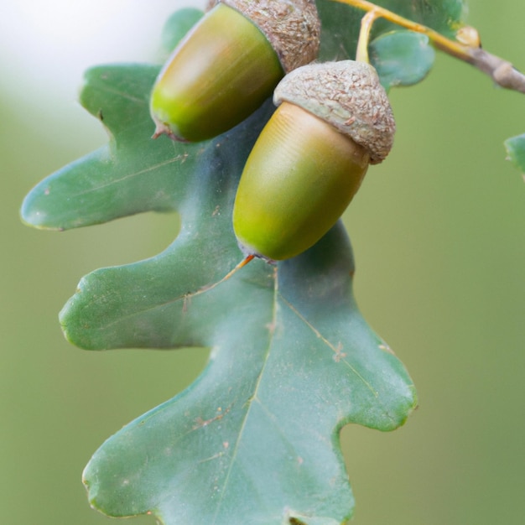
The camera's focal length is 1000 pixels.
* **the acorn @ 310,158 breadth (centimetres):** 1.5
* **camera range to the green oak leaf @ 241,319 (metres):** 0.154
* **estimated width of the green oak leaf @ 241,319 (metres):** 0.050
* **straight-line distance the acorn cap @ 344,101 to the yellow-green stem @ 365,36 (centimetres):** 1.6
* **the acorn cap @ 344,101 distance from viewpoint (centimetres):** 13.8
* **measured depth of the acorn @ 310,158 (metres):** 0.136
